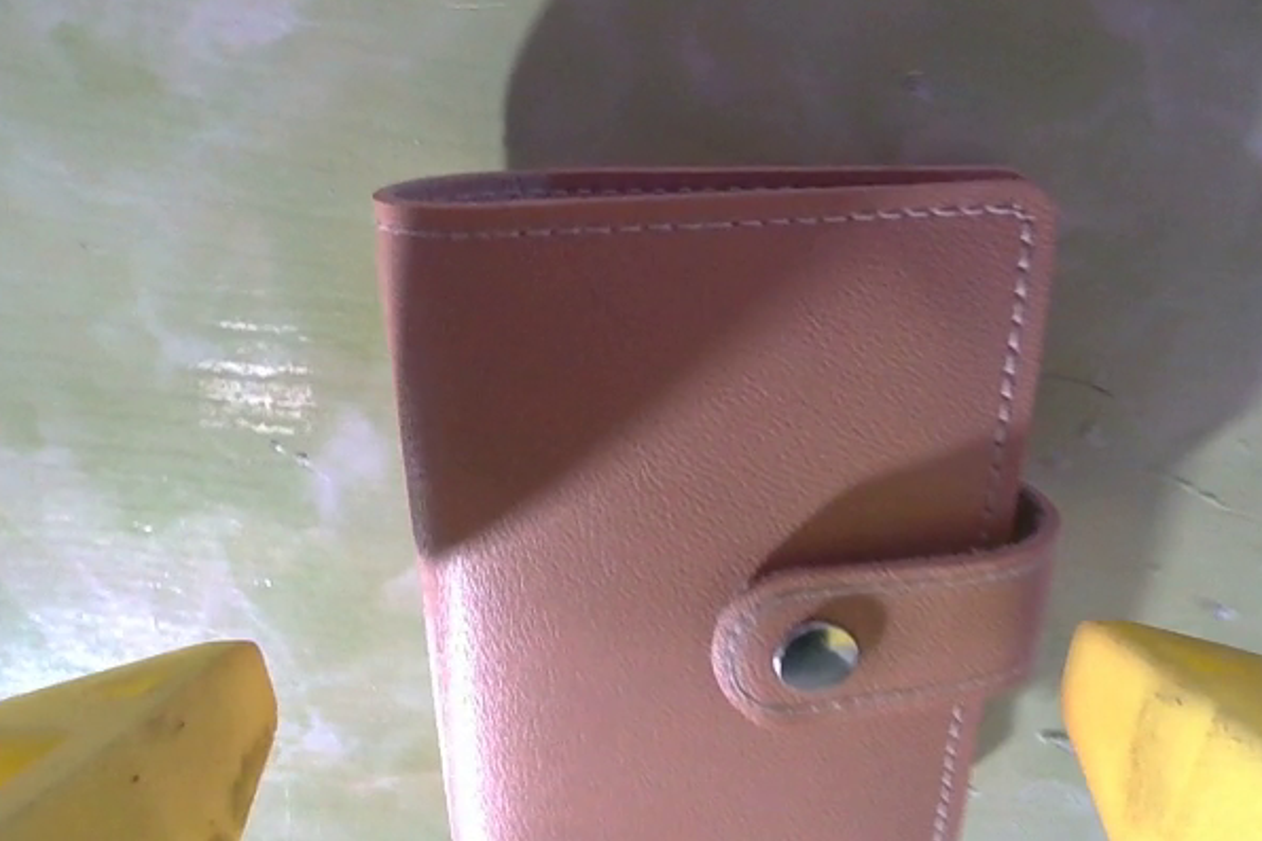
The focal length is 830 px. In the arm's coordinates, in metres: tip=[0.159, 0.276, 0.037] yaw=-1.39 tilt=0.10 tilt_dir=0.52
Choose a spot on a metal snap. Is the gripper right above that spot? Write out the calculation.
Metal snap: at (818, 655)
Going straight down, the gripper lands at: (667, 673)
Gap right in the image ≈ 0.017 m
Gap up in the image ≈ 0.003 m
Image right, in the arm's axes = (cos(yaw), sin(yaw)) = (cos(-1.39), sin(-1.39)) = (0.180, -0.984)
Image up, in the arm's axes = (-sin(yaw), cos(yaw)) = (0.984, 0.180)
Move = gap right × image right + gap up × image up = 0.017 × (0.180, -0.984) + 0.003 × (0.984, 0.180) = (0.006, -0.016) m
Target = tip + move = (0.159, 0.276) + (0.006, -0.016) = (0.165, 0.260) m
Distance to move = √(0.006² + (-0.016)²) = 0.017 m
Lined up (within 0.02 m)? 0.017 < 0.02, so yes
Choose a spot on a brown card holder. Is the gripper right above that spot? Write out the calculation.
Brown card holder: at (737, 549)
Going straight down, the gripper lands at: (667, 673)
Gap right in the image ≈ 0.008 m
Gap up in the image ≈ 0.017 m
Image right, in the arm's axes = (cos(yaw), sin(yaw)) = (cos(-1.39), sin(-1.39)) = (0.180, -0.984)
Image up, in the arm's axes = (-sin(yaw), cos(yaw)) = (0.984, 0.180)
Move = gap right × image right + gap up × image up = 0.008 × (0.180, -0.984) + 0.017 × (0.984, 0.180) = (0.018, -0.005) m
Target = tip + move = (0.159, 0.276) + (0.018, -0.005) = (0.177, 0.271) m
Distance to move = √(0.018² + (-0.005)²) = 0.019 m
Lined up (within 0.02 m)? 0.019 < 0.02, so yes
